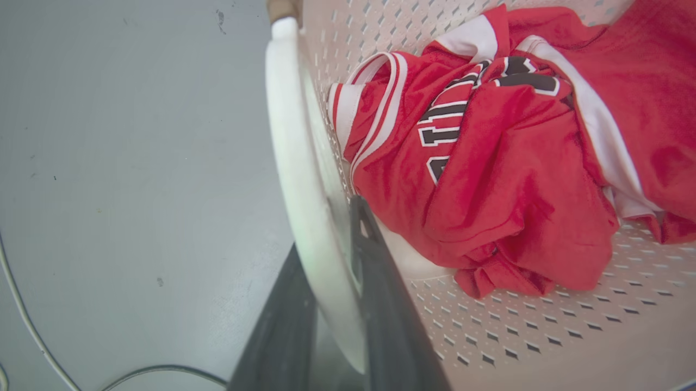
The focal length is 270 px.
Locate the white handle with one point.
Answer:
(298, 163)

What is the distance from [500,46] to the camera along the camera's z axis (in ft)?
0.72

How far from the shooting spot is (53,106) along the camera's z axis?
408 mm

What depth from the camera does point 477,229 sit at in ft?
0.65

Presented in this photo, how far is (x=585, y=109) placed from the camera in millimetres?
195

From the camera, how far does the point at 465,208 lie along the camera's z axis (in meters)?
0.20

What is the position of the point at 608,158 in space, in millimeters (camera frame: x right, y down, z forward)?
(198, -21, 193)

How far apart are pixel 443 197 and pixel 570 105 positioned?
0.404ft

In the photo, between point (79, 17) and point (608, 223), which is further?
point (79, 17)

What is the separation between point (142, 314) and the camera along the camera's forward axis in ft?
1.16

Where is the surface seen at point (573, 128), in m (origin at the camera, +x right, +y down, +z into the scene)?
(0.175, -0.045, 0.200)

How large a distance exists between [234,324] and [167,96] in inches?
14.29

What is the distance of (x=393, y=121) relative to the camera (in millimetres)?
219

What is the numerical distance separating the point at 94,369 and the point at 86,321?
0.226 feet

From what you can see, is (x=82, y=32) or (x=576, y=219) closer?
(x=576, y=219)

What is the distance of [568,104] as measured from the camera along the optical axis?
202mm

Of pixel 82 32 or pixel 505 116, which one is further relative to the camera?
pixel 82 32

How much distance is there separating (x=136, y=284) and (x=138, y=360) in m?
0.11
